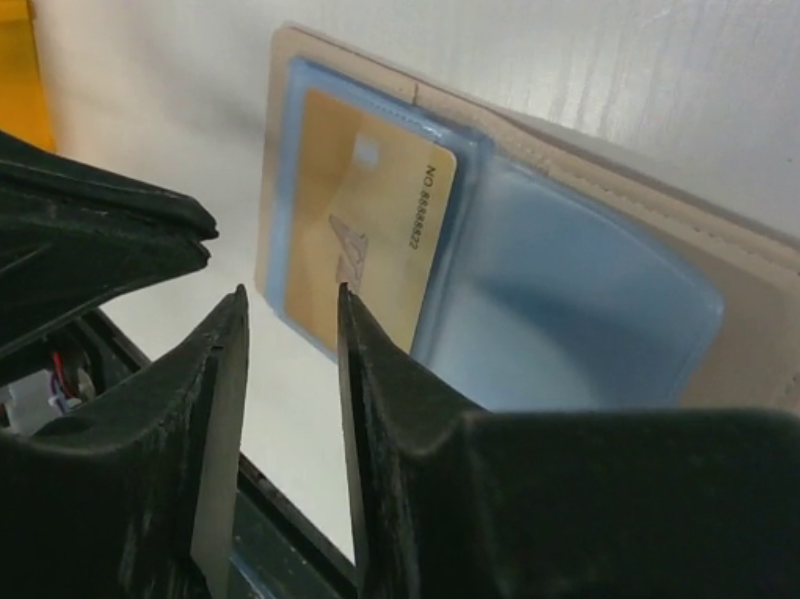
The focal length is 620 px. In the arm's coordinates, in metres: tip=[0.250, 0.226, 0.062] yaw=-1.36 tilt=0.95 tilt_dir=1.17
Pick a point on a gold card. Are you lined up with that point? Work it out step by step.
Gold card: at (374, 182)
Where the gripper would land if it went straight down: (403, 259)
Error right in the picture ~ -0.012 m
Error up in the picture ~ 0.020 m
Picture right, in the arm's axes = (cos(yaw), sin(yaw)) = (cos(-1.36), sin(-1.36)) = (0.209, -0.978)
Picture up, in the arm's axes = (-sin(yaw), cos(yaw)) = (0.978, 0.209)
Move = error right * picture right + error up * picture up = -0.012 * (0.209, -0.978) + 0.020 * (0.978, 0.209) = (0.017, 0.016) m
Goal = tip + move = (0.250, 0.226) + (0.017, 0.016) = (0.267, 0.242) m
Distance to move = sqrt(0.017**2 + 0.016**2) = 0.023 m
Lined up (within 0.02 m)? 0.023 >= 0.02, so no
